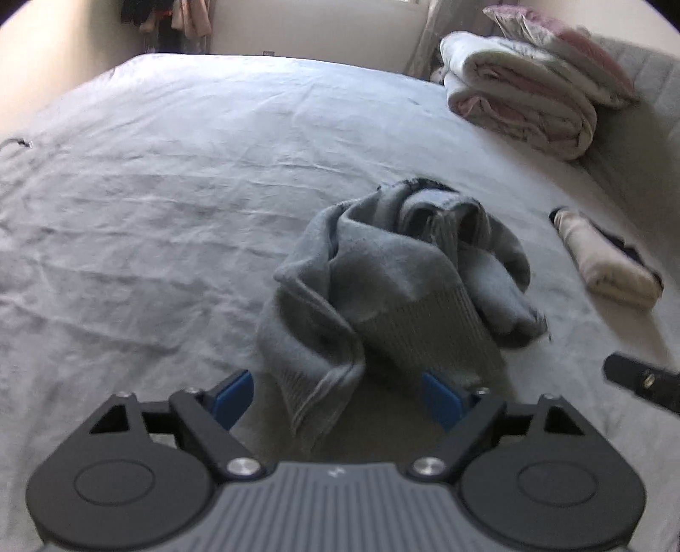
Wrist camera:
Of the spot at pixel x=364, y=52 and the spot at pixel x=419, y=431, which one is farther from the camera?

spot at pixel x=364, y=52

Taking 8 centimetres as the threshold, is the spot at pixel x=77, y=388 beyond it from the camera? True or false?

true

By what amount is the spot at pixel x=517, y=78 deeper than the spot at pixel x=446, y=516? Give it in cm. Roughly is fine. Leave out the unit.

58

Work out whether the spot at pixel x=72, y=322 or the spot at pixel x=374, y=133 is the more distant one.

spot at pixel x=374, y=133

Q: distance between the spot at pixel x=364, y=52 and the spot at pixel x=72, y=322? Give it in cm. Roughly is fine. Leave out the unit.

234

